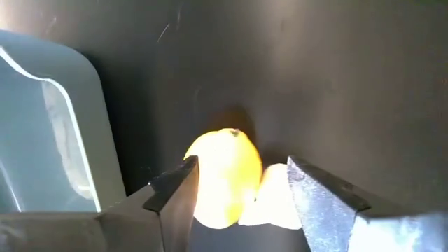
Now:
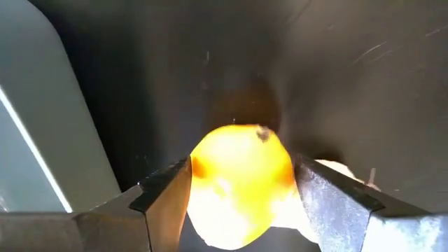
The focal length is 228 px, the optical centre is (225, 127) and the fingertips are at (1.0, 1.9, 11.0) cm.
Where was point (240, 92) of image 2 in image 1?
[221, 113]
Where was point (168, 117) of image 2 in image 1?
[167, 132]
